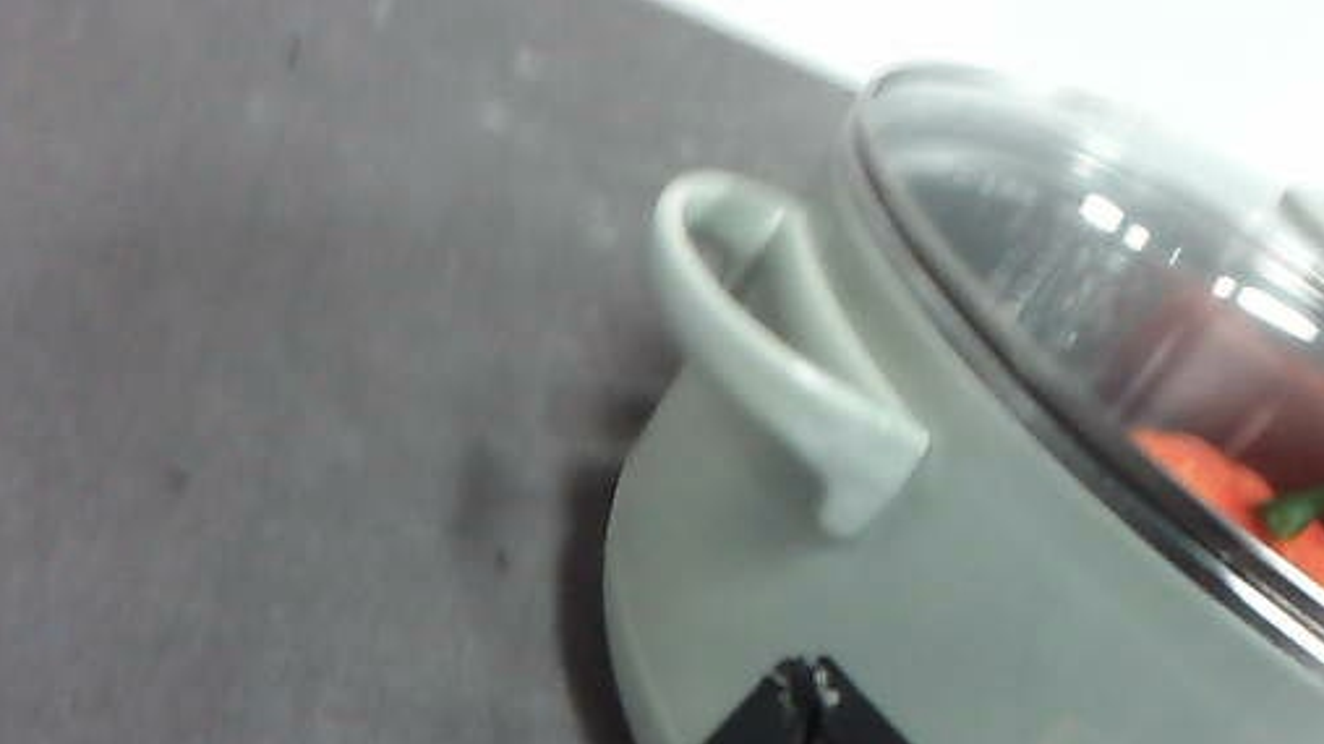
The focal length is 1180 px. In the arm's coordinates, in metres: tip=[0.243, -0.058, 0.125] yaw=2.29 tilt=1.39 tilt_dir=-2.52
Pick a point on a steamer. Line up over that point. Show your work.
Steamer: pixel (993, 638)
Going straight down, the gripper lands: below the picture
Gap right in the picture: about 0.041 m
Gap up in the picture: about 0.045 m
Picture right, in the arm's axes = (cos(yaw), sin(yaw)) = (cos(2.29), sin(2.29)) = (-0.659, 0.752)
Picture up, in the arm's axes = (-sin(yaw), cos(yaw)) = (-0.752, -0.659)
Move = gap right * picture right + gap up * picture up = 0.041 * (-0.659, 0.752) + 0.045 * (-0.752, -0.659) = (-0.061, 0.001) m
New position = tip + move = (0.243, -0.058) + (-0.061, 0.001) = (0.182, -0.057) m
Distance to move = sqrt((-0.061)^2 + 0.001^2) = 0.061 m
Already lined up (within 0.02 m)? 0.061 >= 0.02, so no
